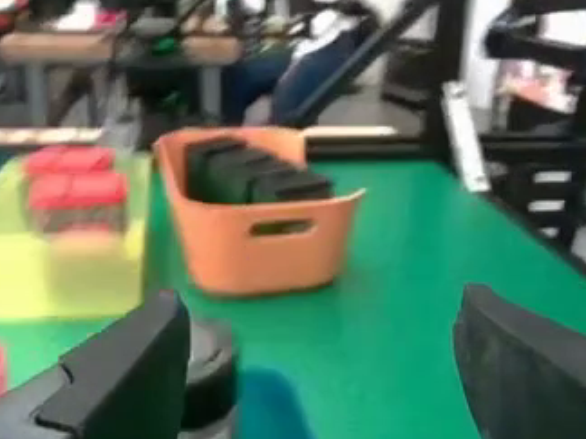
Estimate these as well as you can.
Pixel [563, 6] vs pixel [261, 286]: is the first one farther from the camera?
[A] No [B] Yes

B

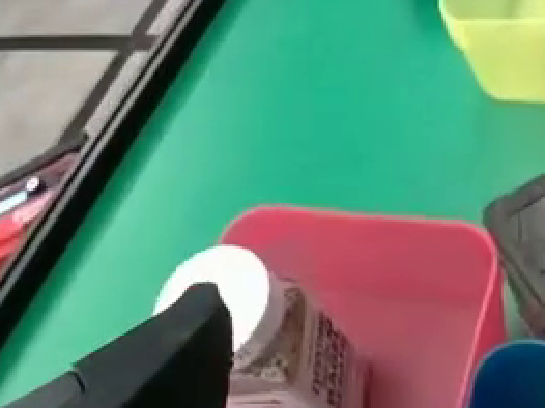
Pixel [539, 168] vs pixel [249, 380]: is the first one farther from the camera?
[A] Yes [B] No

A

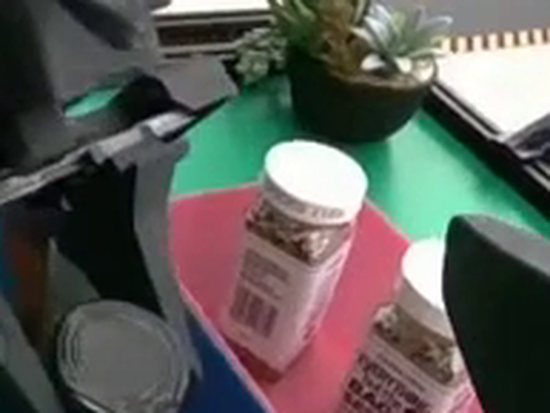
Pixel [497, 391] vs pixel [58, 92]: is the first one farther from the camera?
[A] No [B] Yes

A

